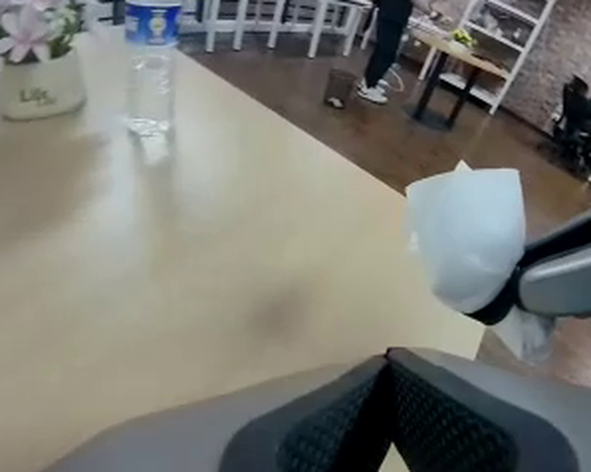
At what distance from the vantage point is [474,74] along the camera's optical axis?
2.17 m

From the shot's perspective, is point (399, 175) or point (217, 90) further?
point (399, 175)

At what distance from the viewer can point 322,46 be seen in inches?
143.58

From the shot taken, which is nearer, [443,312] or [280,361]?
[280,361]

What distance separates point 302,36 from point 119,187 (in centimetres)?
448.6

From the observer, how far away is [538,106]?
3.11 meters

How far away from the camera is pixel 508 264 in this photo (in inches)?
4.47

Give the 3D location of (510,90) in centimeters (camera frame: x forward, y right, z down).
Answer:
(328.9, 307.0, -213.5)

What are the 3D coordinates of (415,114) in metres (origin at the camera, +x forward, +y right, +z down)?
(2.511, 1.098, -1.158)

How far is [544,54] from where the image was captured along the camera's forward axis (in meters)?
2.73

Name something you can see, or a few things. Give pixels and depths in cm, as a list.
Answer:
- tissue [469,235]: 11.4 cm

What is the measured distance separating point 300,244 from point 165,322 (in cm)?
13.2

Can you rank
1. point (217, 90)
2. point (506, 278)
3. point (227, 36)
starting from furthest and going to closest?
point (227, 36) → point (217, 90) → point (506, 278)

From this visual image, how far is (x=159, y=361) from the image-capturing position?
0.657 feet

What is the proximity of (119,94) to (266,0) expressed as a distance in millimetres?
4217

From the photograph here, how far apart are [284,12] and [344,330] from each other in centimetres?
481.4

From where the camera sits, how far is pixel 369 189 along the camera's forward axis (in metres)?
0.37

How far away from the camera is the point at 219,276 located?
253 mm
